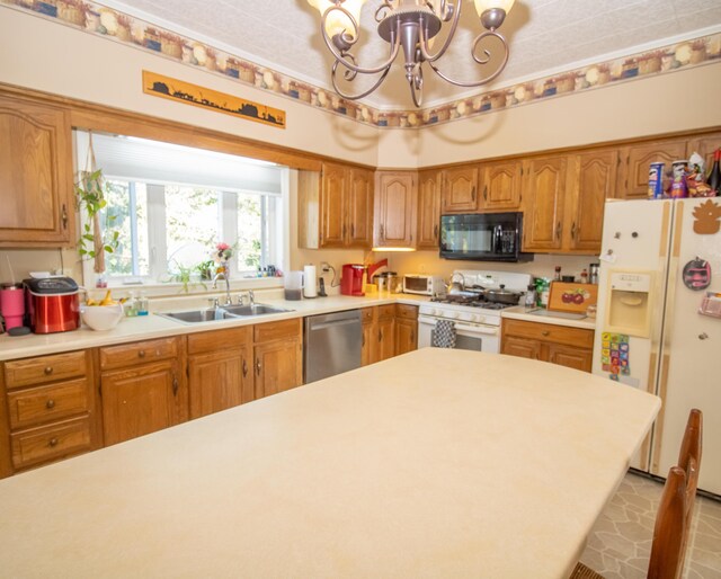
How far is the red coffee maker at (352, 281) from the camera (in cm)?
404.3
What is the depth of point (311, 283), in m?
3.729
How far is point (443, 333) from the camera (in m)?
3.467
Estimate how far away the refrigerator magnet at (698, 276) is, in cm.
222.1
